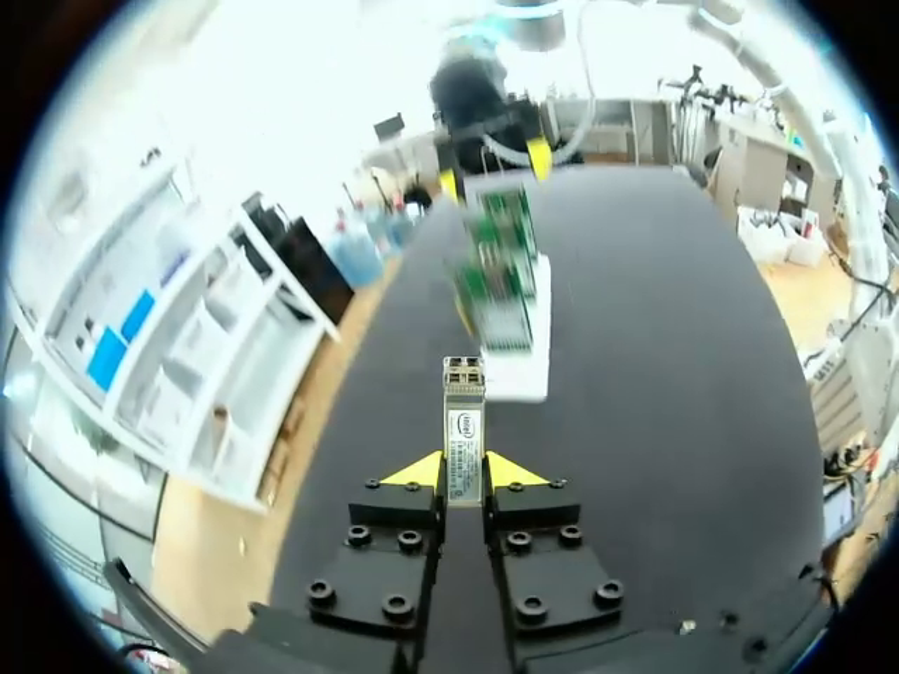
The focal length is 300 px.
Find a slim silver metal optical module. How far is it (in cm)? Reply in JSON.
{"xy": [464, 371], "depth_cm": 10.3}
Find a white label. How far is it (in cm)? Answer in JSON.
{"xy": [464, 421], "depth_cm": 10.1}
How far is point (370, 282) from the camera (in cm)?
201.2
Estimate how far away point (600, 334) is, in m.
0.34
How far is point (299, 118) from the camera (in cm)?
164.0
